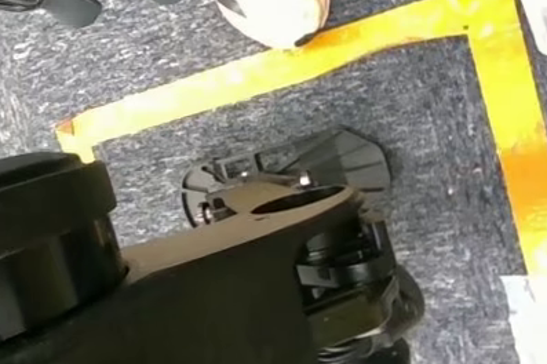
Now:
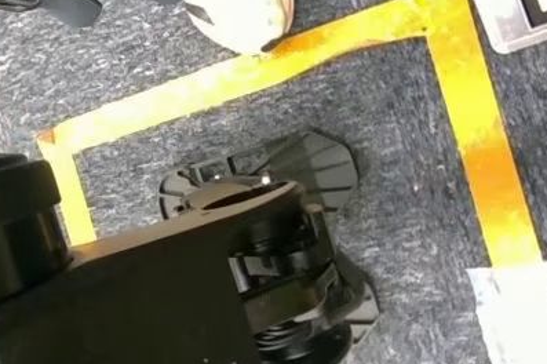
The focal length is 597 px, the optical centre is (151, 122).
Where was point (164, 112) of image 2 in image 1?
[189, 105]
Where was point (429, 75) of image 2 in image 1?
[469, 75]
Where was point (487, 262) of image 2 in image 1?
[522, 270]
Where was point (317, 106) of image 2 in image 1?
[350, 104]
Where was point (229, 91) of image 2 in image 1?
[257, 86]
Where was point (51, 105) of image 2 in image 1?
[71, 95]
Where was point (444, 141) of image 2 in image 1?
[482, 144]
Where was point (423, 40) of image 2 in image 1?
[464, 39]
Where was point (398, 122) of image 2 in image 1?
[435, 122]
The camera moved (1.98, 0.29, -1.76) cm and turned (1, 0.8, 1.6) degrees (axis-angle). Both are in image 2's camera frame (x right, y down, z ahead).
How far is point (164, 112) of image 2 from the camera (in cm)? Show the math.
In image 1: (189, 105)
Lens distortion: small
Without the rotation = (189, 105) rotated by (-1, -0.8, -1.6) degrees = (180, 114)
Parallax in x = 180 − 164 = 16 px
Pixels from centre = 180 − 151 = 29 px
Depth = (focal length × move right − pixels from centre × move ahead) ÷ parallax = (597 × 1.98 − 29 × (-1.76)) ÷ 16 = (1182.06 − (-51.04)) ÷ 16 = 1233.1 ÷ 16 = 77.1 cm
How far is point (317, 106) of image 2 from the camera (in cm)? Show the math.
In image 1: (350, 104)
Lens distortion: small
Without the rotation = (350, 104) rotated by (-1, -0.8, -1.6) degrees = (340, 109)
Parallax in x = 340 − 317 = 23 px
Pixels from centre = 340 − 151 = 189 px
Depth = (focal length × move right − pixels from centre × move ahead) ÷ parallax = (597 × 1.98 − 189 × (-1.76)) ÷ 23 = (1182.06 − (-332.64)) ÷ 23 = 1514.7 ÷ 23 = 65.9 cm
